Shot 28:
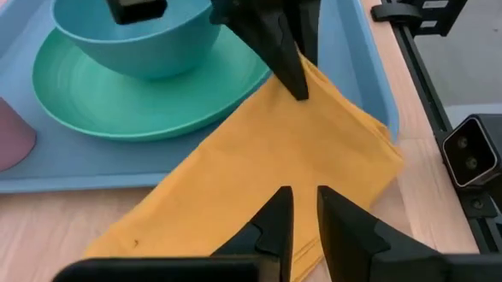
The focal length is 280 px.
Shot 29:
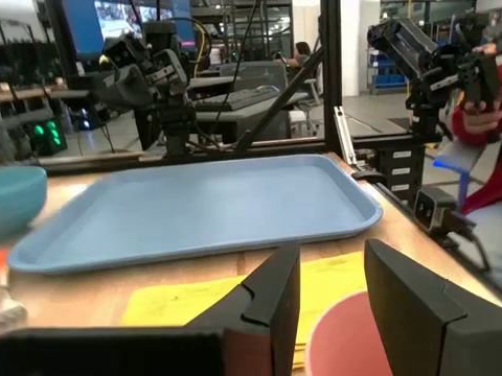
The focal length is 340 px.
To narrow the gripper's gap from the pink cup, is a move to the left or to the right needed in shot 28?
left
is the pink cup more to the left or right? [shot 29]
right
